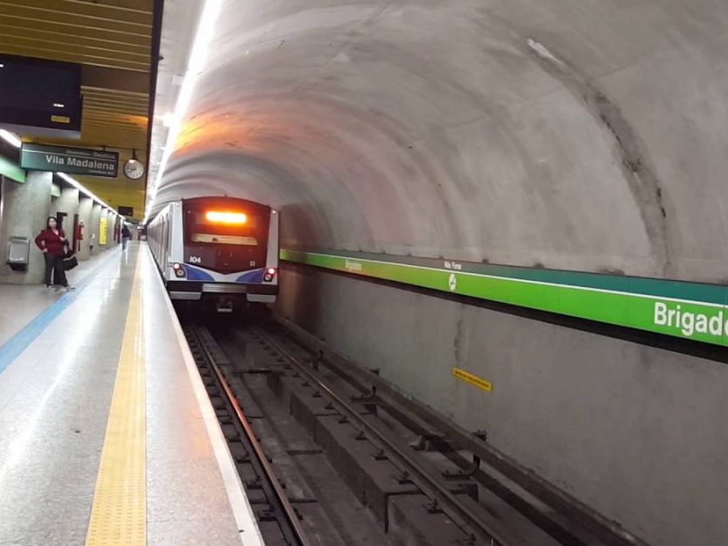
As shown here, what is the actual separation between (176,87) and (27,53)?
129 cm

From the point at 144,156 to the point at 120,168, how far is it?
7.20 ft

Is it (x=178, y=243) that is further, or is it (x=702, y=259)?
(x=178, y=243)

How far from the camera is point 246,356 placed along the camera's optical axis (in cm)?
1311

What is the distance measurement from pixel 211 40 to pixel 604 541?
4.97 metres

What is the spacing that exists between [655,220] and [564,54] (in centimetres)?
132

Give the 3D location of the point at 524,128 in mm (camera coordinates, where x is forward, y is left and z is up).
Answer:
(5570, -1340, 1210)

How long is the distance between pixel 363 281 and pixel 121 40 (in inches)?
277

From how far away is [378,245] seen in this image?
10.6m

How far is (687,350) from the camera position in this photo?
4.40 m

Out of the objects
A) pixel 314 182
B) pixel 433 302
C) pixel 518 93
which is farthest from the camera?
pixel 314 182

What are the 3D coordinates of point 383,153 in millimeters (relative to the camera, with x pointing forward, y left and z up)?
(8576, -250, 1531)

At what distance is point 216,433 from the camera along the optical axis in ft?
14.0

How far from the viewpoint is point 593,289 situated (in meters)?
5.29

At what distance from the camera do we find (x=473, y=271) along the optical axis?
7.30 meters

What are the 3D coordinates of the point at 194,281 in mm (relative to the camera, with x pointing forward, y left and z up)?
(13082, 3313, -164)

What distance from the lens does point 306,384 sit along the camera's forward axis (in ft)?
33.0

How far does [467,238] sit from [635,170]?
9.52 ft

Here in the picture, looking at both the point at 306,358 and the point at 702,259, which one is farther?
the point at 306,358

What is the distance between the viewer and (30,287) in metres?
13.8

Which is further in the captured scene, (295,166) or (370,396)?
(295,166)

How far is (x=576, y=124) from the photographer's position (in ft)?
16.3

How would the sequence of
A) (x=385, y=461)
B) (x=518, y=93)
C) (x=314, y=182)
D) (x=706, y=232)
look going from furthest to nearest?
(x=314, y=182)
(x=385, y=461)
(x=518, y=93)
(x=706, y=232)
